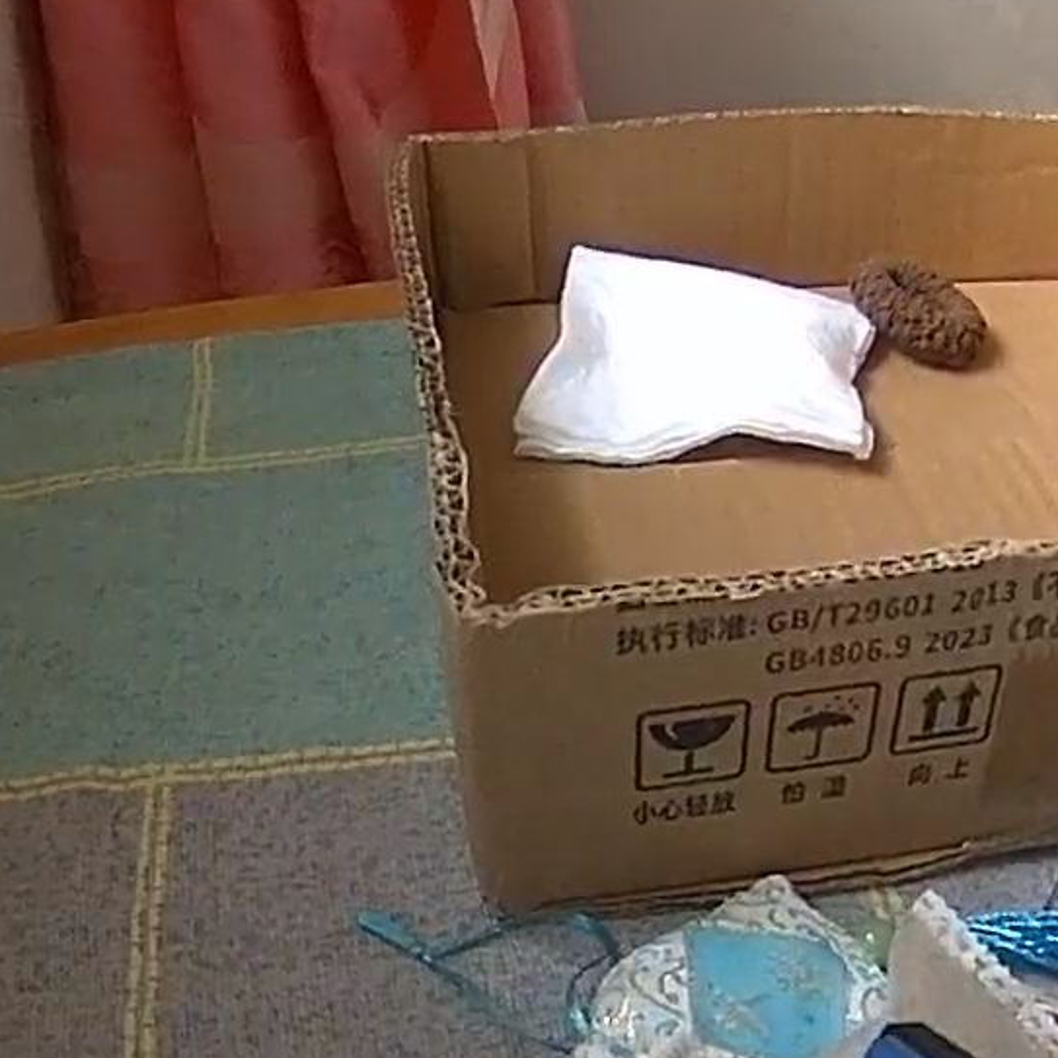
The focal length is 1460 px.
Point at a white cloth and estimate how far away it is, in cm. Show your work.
Location: (671, 355)
Opposite edges: (550, 351), (855, 377)
Span in pixels = √((855 − 550)² + (377 − 351)²) = 306 px
Physical span ≈ 8.4 cm
Depth = focal length × physical span ÷ span in pixels = 1460 × 8.4 ÷ 306 = 40.1 cm
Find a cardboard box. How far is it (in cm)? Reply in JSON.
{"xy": [1051, 620], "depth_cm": 23.7}
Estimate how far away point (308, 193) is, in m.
0.82
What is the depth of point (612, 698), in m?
0.24
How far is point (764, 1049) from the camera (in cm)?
23.1
